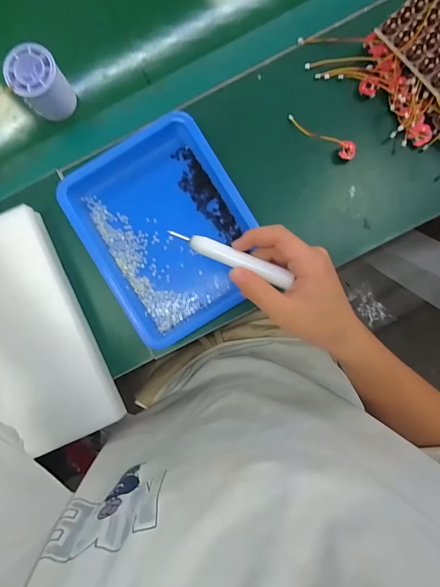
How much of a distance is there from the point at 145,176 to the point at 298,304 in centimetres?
23.9

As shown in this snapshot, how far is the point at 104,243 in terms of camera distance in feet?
1.18

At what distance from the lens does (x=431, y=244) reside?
1031mm

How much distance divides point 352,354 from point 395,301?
0.93 meters

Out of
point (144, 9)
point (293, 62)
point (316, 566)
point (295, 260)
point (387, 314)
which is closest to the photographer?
point (316, 566)

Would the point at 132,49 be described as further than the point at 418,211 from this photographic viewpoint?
Yes

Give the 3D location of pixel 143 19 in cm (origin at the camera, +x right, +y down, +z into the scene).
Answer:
(-16.7, -60.0, 67.9)

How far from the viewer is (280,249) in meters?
0.25

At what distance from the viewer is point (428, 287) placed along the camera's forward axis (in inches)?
42.69

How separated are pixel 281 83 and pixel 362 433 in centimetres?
37.5

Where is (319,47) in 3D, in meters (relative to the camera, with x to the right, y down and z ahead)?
(0.116, -0.288, 0.364)

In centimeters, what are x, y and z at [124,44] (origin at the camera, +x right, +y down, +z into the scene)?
(-21.3, -55.6, 69.3)

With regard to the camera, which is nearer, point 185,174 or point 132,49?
point 185,174

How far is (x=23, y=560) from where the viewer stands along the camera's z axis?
7.09 inches

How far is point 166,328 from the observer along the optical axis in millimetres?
359

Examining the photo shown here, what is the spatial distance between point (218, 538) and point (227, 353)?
311 millimetres

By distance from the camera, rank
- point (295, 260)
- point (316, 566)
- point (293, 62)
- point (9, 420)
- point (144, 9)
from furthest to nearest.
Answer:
point (144, 9) > point (293, 62) > point (9, 420) > point (295, 260) > point (316, 566)

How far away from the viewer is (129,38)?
2.264 feet

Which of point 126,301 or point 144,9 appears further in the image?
point 144,9

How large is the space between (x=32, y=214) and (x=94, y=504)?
28.9 centimetres

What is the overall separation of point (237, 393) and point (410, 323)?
0.91 metres

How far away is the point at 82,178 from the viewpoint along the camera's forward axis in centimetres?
34.9

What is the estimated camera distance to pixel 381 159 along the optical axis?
361mm
